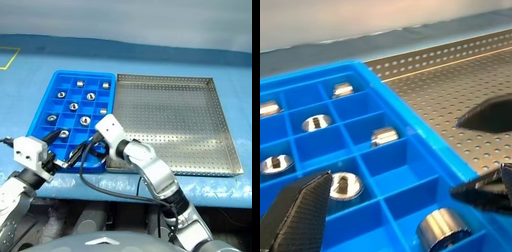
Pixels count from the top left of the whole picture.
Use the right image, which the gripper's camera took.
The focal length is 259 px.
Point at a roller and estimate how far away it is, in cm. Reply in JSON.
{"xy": [442, 230], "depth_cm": 16.9}
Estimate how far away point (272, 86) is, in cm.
32.1
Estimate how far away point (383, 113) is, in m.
0.290
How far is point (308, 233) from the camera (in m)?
0.078
